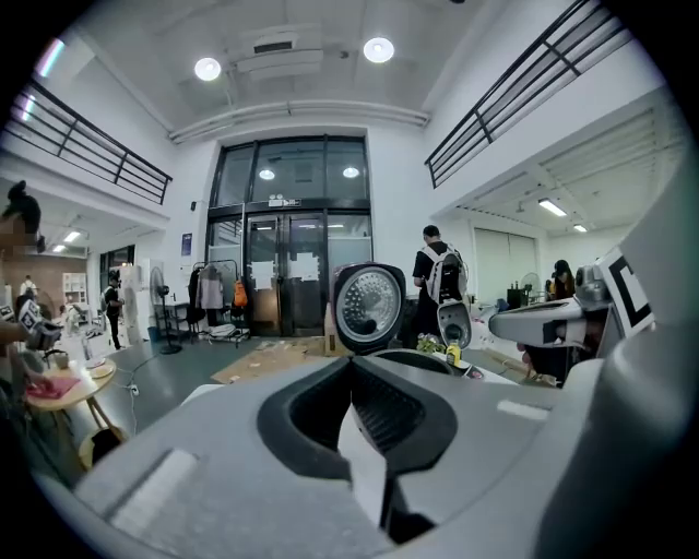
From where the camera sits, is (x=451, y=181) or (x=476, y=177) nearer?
(x=476, y=177)

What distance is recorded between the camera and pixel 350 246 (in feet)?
10.448

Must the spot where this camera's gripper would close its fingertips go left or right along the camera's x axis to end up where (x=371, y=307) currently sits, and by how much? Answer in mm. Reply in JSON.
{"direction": "right", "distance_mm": 64}

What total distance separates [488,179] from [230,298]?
4.662 meters

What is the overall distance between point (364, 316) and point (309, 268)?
272.7 cm

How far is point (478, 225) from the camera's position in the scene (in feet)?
10.357

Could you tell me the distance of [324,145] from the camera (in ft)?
10.332

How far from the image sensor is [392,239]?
9.686ft

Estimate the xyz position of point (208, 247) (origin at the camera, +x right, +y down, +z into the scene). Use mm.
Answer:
(-2953, -633, 2843)

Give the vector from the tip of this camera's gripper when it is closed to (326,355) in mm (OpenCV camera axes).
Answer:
(-327, 1088, 2147)

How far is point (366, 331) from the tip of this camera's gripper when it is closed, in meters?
0.397

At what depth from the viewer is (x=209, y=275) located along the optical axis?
2.463 metres

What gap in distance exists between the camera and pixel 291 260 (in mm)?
3043

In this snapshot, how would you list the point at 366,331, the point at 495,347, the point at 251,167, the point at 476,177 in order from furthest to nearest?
the point at 251,167 → the point at 495,347 → the point at 476,177 → the point at 366,331

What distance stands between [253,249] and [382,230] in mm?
2507

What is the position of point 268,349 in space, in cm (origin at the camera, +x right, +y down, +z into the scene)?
(-129.7, 118.7, 240.4)

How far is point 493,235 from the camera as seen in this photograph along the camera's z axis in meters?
3.260

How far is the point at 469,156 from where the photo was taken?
1933 millimetres

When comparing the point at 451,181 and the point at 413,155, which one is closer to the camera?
the point at 451,181

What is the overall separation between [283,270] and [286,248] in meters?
0.424

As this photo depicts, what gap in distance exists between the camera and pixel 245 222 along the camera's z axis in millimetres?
2901

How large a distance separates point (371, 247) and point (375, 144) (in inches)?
89.04

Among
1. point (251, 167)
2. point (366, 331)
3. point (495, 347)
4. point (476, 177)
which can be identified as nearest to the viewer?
point (366, 331)

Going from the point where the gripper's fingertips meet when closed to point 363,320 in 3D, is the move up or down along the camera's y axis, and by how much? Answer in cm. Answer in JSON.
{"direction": "down", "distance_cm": 7.5}

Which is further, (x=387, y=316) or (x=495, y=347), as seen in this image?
(x=495, y=347)

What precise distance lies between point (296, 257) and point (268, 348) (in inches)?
67.50

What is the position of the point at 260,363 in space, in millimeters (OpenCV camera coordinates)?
(-1204, 1187, 1968)
